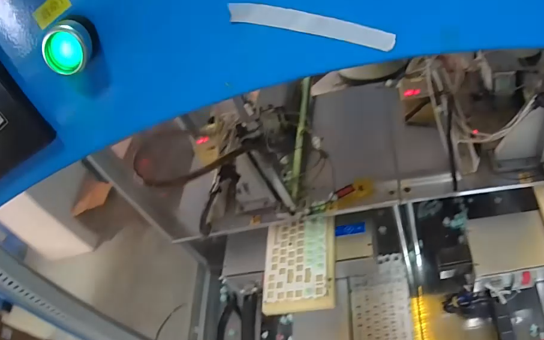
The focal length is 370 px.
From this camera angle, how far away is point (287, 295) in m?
0.69

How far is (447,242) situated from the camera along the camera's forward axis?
835 mm

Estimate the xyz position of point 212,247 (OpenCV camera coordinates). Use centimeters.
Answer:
(-17.9, 21.3, 105.2)

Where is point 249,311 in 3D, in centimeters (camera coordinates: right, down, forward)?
(-6.3, 32.1, 81.9)

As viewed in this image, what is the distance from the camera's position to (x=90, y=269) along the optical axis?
2244 mm

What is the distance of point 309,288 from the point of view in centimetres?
67.5

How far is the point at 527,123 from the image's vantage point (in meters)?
0.58

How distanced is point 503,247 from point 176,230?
30.46 inches

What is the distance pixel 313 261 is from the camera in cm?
71.3

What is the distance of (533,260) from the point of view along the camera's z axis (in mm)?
556

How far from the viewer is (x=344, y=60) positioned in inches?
6.34

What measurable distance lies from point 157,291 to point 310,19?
2.04 metres

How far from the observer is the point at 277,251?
76.3 cm

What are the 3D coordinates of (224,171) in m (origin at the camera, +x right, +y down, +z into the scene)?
(-0.082, 0.000, 0.637)

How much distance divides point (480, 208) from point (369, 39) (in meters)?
0.89
